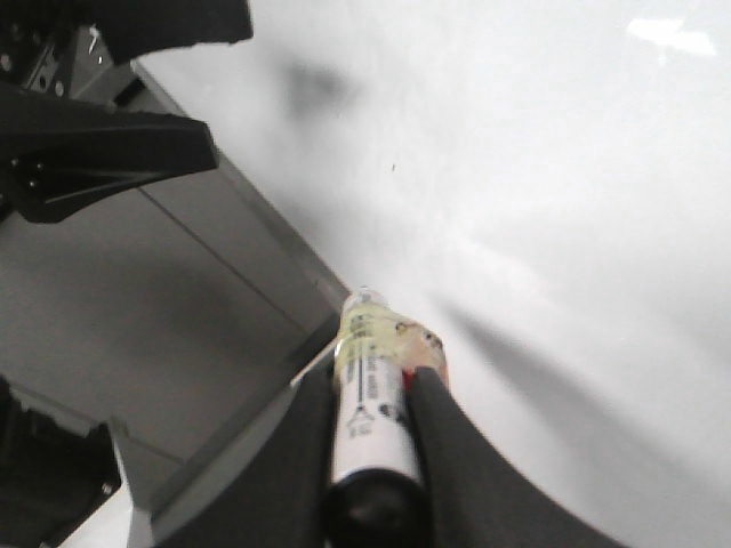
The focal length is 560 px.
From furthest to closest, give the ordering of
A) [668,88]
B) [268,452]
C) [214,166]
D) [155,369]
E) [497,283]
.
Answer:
[155,369] → [497,283] → [214,166] → [668,88] → [268,452]

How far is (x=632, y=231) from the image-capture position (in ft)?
0.579

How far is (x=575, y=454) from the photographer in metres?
0.213

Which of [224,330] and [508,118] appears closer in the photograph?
[508,118]

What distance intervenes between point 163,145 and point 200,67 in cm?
37.0

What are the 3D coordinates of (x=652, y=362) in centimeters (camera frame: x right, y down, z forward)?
(8.9, 3.2, 17.8)

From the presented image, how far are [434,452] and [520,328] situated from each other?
153 millimetres

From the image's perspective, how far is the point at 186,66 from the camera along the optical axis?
57.7 centimetres

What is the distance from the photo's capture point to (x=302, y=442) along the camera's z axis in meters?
0.085

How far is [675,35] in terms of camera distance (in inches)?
6.09

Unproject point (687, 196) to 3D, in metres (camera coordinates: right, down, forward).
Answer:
(0.090, -0.018, 0.160)

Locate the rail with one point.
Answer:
(263, 228)

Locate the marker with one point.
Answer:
(368, 400)

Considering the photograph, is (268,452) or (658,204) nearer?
(268,452)

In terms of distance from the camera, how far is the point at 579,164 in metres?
0.189

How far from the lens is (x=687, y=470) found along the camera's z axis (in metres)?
0.174

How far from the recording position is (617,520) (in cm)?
20.1

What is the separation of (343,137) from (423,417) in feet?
0.826

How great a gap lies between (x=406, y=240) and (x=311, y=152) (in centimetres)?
11.3
